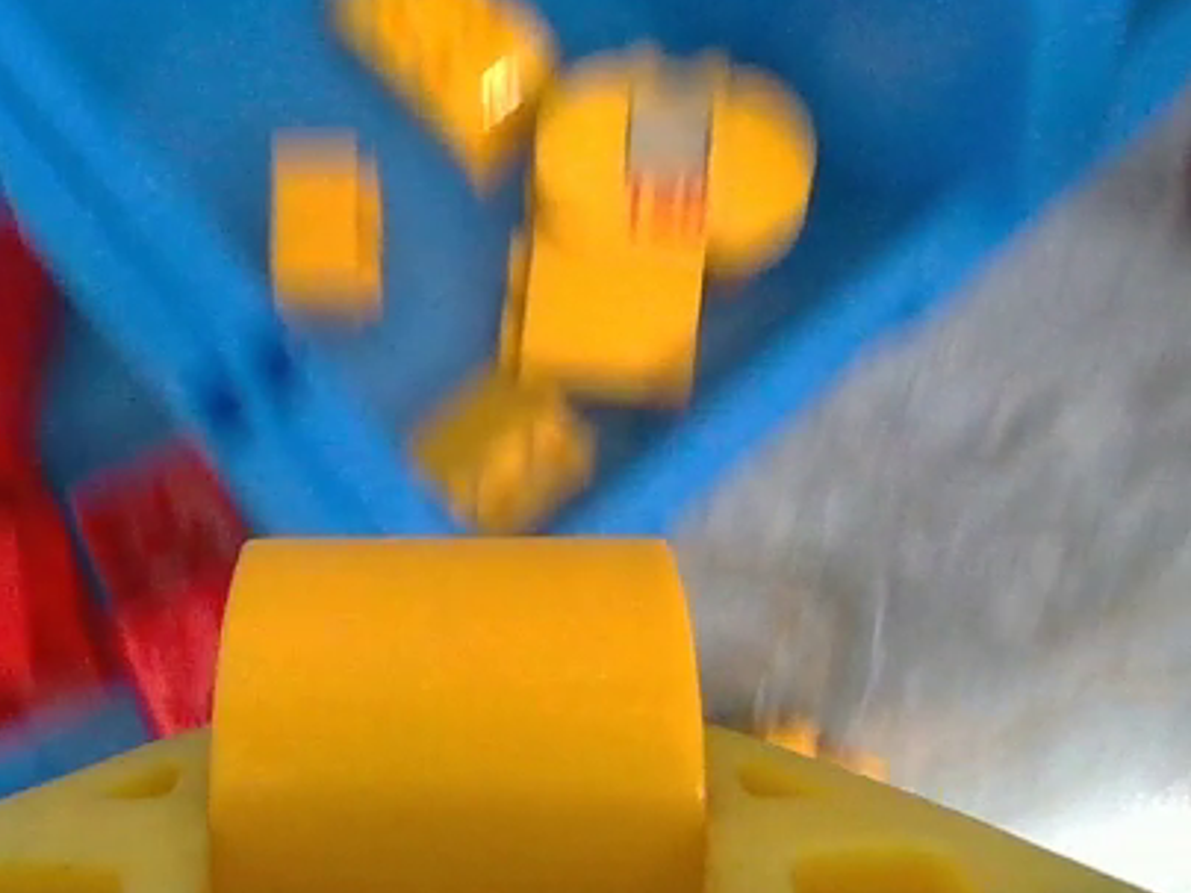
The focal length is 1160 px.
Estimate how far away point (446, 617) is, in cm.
7.5
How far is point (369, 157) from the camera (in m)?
0.30
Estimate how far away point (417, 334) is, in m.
0.29
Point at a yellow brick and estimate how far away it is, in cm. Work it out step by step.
Position in the image: (322, 222)
Endpoints: (272, 228), (381, 228)
Size in the image = 381 - 272 = 109 px
Physical size ≈ 2.6 cm
Depth = focal length * physical size / size in the image = 1160 * 2.6 / 109 = 27.7 cm
